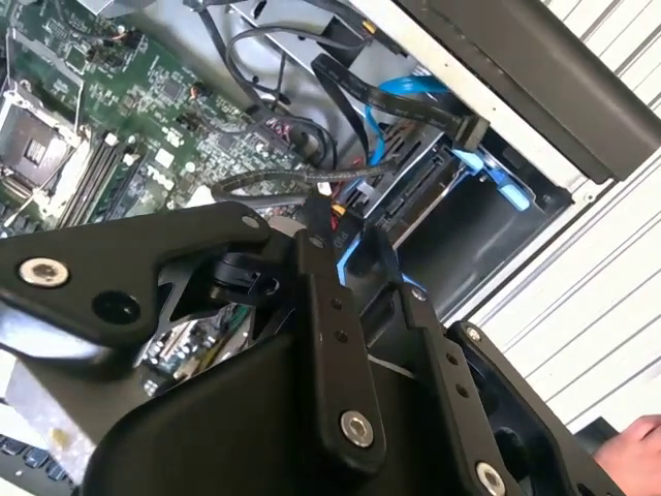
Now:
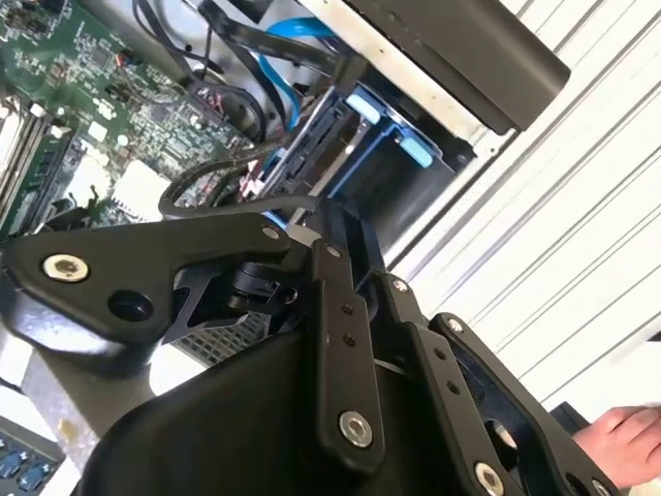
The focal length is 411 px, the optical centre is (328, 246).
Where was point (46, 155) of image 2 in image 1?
[118, 181]
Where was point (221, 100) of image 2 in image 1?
[289, 130]
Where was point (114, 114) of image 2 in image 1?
[181, 141]
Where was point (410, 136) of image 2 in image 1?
[509, 183]
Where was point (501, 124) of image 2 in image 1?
[600, 174]
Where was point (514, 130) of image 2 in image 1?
[612, 180]
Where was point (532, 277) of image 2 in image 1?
[577, 295]
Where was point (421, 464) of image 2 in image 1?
on the gripper
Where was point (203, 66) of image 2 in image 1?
[274, 99]
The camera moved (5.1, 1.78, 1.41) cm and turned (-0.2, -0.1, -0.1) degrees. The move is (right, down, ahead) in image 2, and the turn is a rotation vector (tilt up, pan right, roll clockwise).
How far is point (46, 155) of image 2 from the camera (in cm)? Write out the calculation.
In image 1: (118, 181)
Lens distortion: small
With the camera's turn undone = (118, 181) rotated by (0.2, 0.1, 0.1) degrees = (119, 179)
Parallax in x = 119 - 46 = 73 px
Pixels from centre = 119 - 328 = -209 px
Depth = (focal length · move right - pixels from centre · move ahead) / parallax = (411 · 5.1 - (-209) · 1.41) / 73 = (2096.1 - (-294.69)) / 73 = 2390.79 / 73 = 32.8 cm
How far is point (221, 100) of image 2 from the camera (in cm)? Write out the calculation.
In image 1: (289, 130)
Lens distortion: small
With the camera's turn undone = (289, 130) rotated by (0.2, 0.1, 0.1) degrees = (290, 128)
Parallax in x = 290 - 221 = 69 px
Pixels from centre = 290 - 328 = -38 px
Depth = (focal length · move right - pixels from centre · move ahead) / parallax = (411 · 5.1 - (-38) · 1.41) / 69 = (2096.1 - (-53.58)) / 69 = 2149.68 / 69 = 31.2 cm
